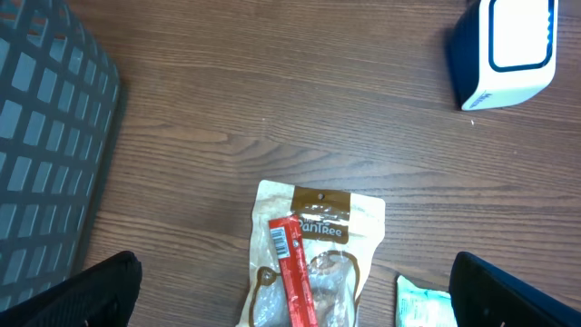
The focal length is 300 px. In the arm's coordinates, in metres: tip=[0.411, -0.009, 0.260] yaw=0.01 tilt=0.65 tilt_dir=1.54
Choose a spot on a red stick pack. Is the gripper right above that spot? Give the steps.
Red stick pack: pixel (285, 234)
Spot straight below the gripper: (284, 237)
Offset right in the image ≈ 0.001 m
Offset up in the image ≈ 0.003 m
Image right, in the arm's axes = (cos(yaw), sin(yaw)) = (cos(0.01), sin(0.01)) = (1.000, 0.010)
Image up, in the arm's axes = (-sin(yaw), cos(yaw)) = (-0.010, 1.000)
Move = offset right · image right + offset up · image up = 0.001 · (1.000, 0.010) + 0.003 · (-0.010, 1.000) = (0.001, 0.003) m
New position = tip + move = (0.411, -0.009) + (0.001, 0.003) = (0.412, -0.006) m
Distance to move = √(0.001² + 0.003²) = 0.003 m
Lined up (within 0.02 m)? 0.003 < 0.02, so yes
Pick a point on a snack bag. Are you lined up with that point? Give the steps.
Snack bag: pixel (341, 216)
Spot straight below the gripper: (284, 237)
Offset right in the image ≈ 0.066 m
Offset up in the image ≈ 0.023 m
Image right, in the arm's axes = (cos(yaw), sin(yaw)) = (cos(0.01), sin(0.01)) = (1.000, 0.010)
Image up, in the arm's axes = (-sin(yaw), cos(yaw)) = (-0.010, 1.000)
Move = offset right · image right + offset up · image up = 0.066 · (1.000, 0.010) + 0.023 · (-0.010, 1.000) = (0.066, 0.024) m
New position = tip + move = (0.411, -0.009) + (0.066, 0.024) = (0.477, 0.015) m
Distance to move = √(0.066² + 0.024²) = 0.070 m
Lined up (within 0.02 m)? 0.070 ≥ 0.02, so no
